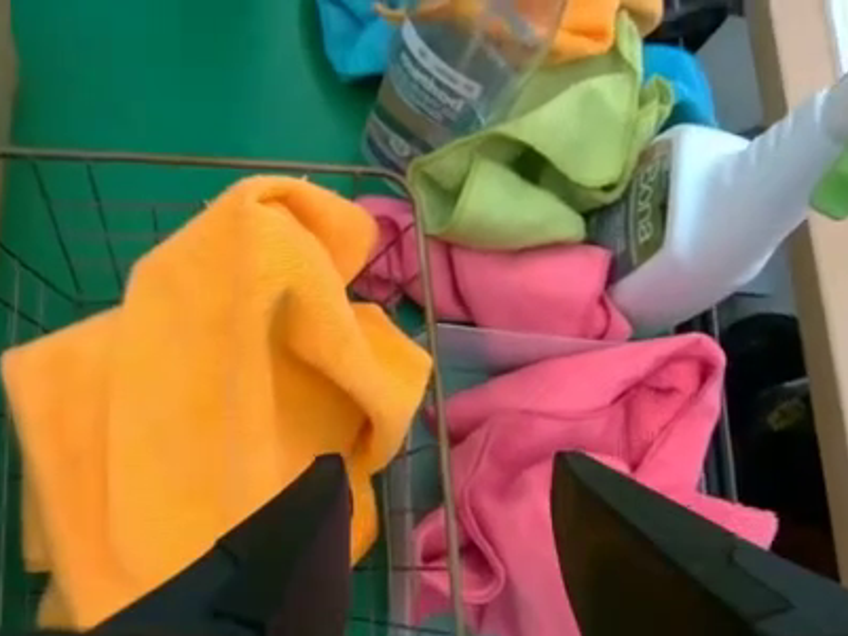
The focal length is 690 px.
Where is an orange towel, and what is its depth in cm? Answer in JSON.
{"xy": [204, 402], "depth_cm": 31.1}
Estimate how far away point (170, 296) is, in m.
0.311
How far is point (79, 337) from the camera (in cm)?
32.7
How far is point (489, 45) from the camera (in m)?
0.358
